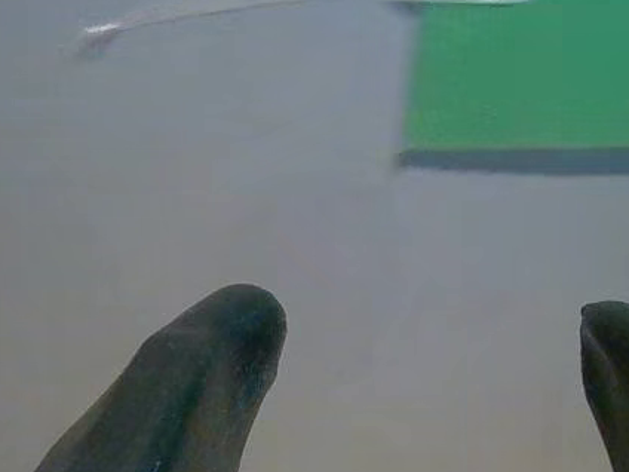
**depth from camera for the spot at pixel 149,109
Use centimeters. Roughly is fine. Leave out the unit.**
35

**Estimate depth: the spot at pixel 417,251. Use centimeters. Roughly is fine. Leave out the unit.**
45

**Determine whether the spot at pixel 445,20 is positioned at a distance of less than 10 cm from the camera. Yes or no?**
No

**Please tell me the depth of the spot at pixel 24,63 as seen from the camera. Use centimeters. Roughly is fine. Leave out the unit.**
33

